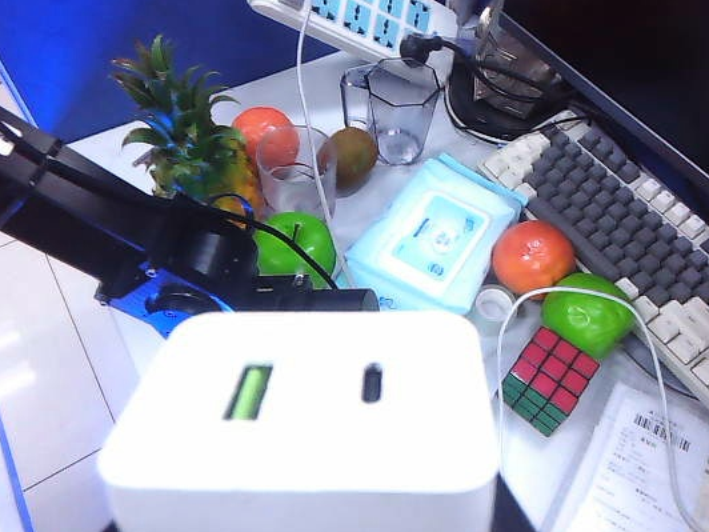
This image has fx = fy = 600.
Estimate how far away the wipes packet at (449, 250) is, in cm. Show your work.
Physical span ~ 12.2 cm
Edge pixels: (383, 214), (487, 271)
Span in the image = sqrt((487 - 383)**2 + (271 - 214)**2) = 119 px
Distance = focal length * physical span / span in the image = 600 * 12.2 / 119 = 61.5 cm
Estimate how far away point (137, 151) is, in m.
0.708
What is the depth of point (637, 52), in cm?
48.1
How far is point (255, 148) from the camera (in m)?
0.634
